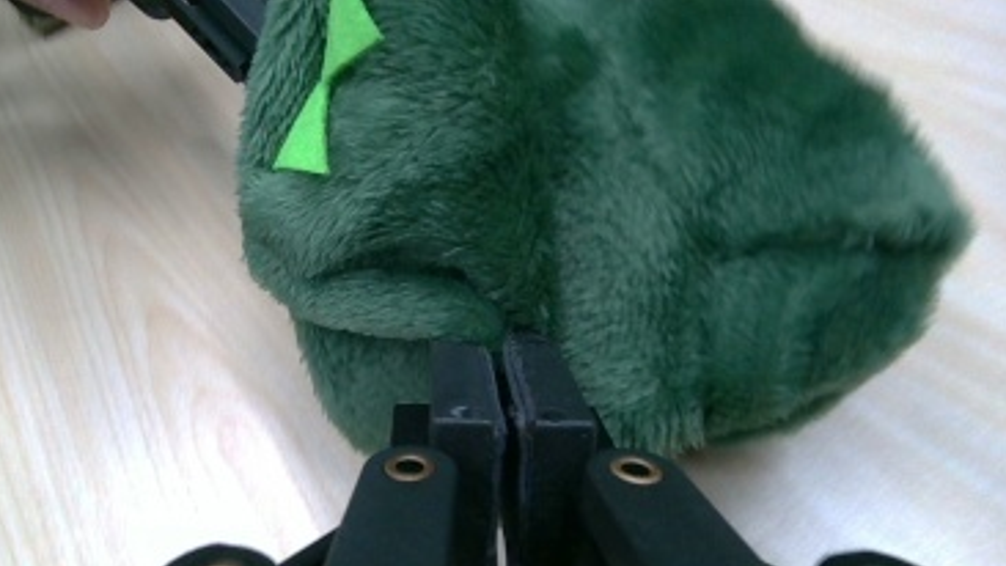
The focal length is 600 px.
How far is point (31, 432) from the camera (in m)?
0.176
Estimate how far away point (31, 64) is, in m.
0.289
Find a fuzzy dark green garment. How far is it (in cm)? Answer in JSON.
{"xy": [625, 182], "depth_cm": 11.3}
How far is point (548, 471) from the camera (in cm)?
7.4
